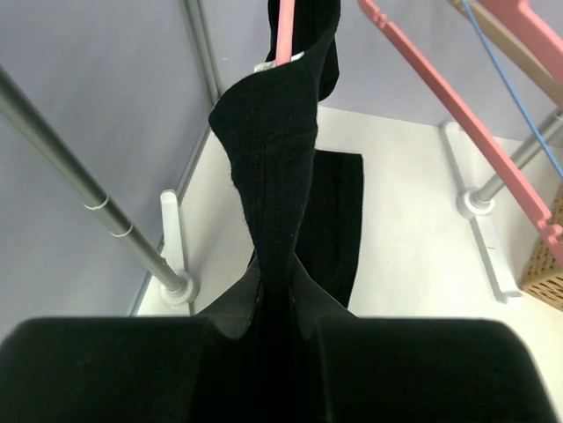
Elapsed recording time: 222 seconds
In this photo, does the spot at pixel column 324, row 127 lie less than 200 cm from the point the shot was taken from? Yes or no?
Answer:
yes
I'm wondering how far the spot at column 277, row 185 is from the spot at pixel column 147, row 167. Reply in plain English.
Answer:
Best guess: 52.6 cm.
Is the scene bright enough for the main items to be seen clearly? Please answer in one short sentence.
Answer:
Yes, the scene is well lit and the main items are clearly visible.
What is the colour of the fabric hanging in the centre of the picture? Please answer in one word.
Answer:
Black
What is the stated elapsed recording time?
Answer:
222 seconds
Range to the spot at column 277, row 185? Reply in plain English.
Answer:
10.8 cm or so.
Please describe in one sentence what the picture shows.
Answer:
The picture shows a dark gripper in front of a piece of fabric hanging from a rack with metal poles, with several coloured bars at the upper right and a pale floor below.
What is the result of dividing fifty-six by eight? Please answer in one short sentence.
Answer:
Fifty-six divided by eight is seven.
